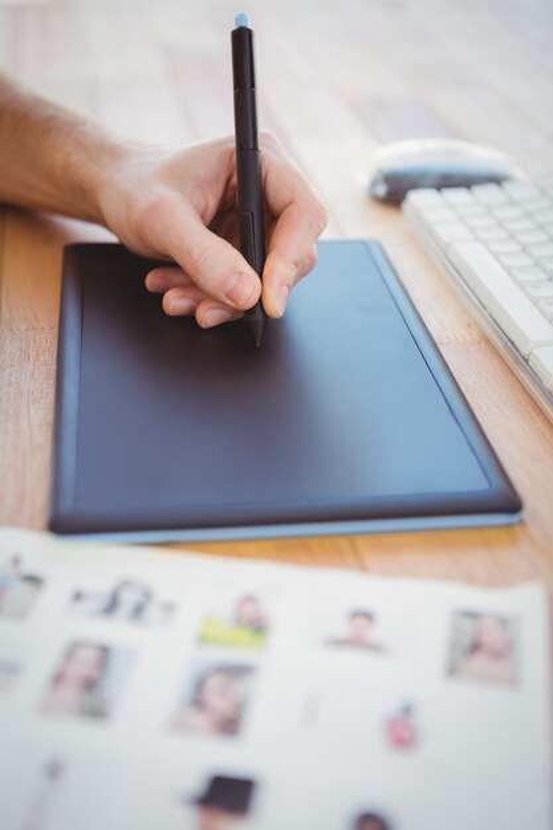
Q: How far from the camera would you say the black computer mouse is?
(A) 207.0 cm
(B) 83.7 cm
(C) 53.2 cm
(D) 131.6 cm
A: B
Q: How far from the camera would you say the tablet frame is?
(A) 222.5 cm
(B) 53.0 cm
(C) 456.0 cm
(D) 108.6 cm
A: B
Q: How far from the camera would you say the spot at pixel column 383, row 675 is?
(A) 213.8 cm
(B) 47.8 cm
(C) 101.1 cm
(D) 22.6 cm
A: B
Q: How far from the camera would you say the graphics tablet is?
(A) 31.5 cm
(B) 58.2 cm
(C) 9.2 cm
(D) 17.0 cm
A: B
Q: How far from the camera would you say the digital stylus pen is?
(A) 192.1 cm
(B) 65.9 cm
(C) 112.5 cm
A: B
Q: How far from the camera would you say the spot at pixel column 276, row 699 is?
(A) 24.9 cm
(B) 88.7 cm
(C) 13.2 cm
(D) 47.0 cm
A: D
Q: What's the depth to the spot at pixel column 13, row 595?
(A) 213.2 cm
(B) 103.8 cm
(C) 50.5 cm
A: C
